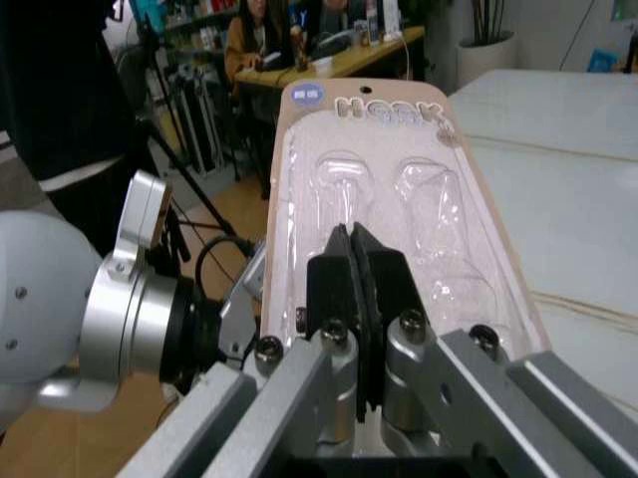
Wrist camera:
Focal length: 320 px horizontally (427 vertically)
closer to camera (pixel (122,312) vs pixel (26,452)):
pixel (122,312)
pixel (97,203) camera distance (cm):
90
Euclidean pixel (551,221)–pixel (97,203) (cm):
106
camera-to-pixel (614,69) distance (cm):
178
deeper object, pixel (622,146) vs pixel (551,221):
pixel (622,146)
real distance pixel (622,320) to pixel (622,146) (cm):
34
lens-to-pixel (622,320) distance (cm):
34
